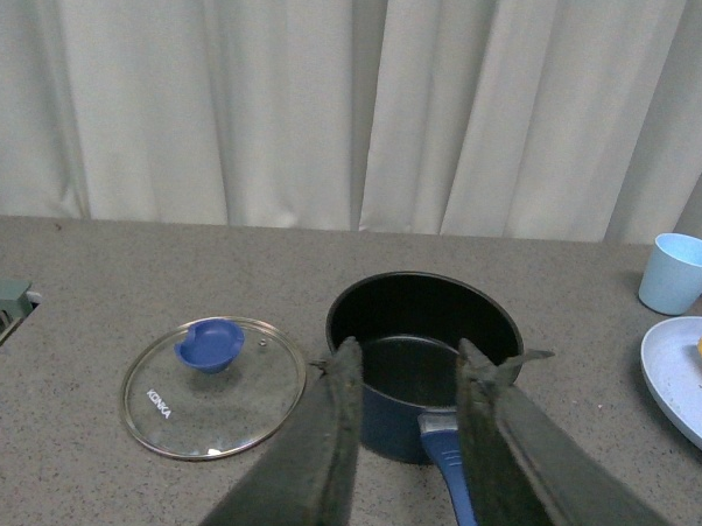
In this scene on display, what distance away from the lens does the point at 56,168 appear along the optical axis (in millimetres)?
666

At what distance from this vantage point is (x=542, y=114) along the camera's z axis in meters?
0.624

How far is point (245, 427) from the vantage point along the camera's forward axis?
1.324 feet

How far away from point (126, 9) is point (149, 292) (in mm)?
330

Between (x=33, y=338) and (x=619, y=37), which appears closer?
(x=33, y=338)

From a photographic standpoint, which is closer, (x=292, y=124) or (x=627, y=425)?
(x=627, y=425)

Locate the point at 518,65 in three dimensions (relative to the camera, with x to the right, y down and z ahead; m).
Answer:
(0.205, -0.241, 0.566)

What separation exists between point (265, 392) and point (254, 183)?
0.341 meters

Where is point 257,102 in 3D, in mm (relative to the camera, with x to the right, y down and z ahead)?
(-122, -210, 609)

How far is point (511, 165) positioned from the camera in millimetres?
644

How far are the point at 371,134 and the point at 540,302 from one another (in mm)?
306

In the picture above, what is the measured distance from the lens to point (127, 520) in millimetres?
334

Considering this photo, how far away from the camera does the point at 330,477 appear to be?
0.063 meters

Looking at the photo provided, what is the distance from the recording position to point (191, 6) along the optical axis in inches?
21.45

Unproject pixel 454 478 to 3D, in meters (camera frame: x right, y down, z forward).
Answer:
(0.062, 0.130, 0.277)

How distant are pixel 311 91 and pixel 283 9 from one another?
0.095 meters

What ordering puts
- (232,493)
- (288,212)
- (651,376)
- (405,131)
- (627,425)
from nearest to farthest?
(232,493) → (627,425) → (651,376) → (405,131) → (288,212)

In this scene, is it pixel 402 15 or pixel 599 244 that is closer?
pixel 402 15

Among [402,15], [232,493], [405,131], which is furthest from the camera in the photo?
[405,131]

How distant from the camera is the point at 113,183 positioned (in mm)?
667

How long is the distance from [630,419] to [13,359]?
60.4 centimetres

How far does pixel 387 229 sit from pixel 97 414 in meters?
0.449

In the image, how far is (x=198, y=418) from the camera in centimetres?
41.0
